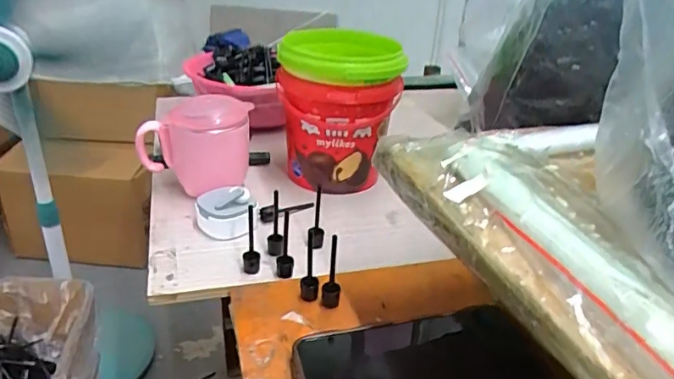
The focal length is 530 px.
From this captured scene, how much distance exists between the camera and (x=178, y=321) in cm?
136.0

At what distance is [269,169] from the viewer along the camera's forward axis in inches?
24.53

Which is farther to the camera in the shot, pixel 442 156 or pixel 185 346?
pixel 185 346

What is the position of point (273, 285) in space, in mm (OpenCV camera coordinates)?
(-52, 79, 435)

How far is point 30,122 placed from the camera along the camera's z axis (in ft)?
3.047

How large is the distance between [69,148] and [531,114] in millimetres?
1466

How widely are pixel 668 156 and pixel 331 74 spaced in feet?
1.056

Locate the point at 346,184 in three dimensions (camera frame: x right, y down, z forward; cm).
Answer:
(1.1, -0.5, 57.4)

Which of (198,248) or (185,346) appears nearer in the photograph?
(198,248)

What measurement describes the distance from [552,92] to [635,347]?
0.960 ft

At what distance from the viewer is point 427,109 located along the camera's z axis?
0.878 meters

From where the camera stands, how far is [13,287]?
31.71 inches

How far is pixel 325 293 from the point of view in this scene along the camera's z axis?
412mm

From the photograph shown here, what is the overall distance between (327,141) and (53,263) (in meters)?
0.822

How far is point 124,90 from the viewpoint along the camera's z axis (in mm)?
1201

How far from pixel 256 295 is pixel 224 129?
17.3cm

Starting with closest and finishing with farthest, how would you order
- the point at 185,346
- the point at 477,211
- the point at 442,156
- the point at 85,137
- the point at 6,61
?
the point at 477,211, the point at 442,156, the point at 6,61, the point at 185,346, the point at 85,137

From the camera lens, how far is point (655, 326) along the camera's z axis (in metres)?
0.192

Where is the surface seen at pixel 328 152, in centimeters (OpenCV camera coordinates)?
(-0.8, -3.8, 54.8)

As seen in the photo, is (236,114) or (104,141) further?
(104,141)

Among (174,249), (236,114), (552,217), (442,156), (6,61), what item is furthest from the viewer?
(6,61)

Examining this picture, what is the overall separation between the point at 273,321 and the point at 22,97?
0.746m

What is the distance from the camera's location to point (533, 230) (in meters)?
0.255
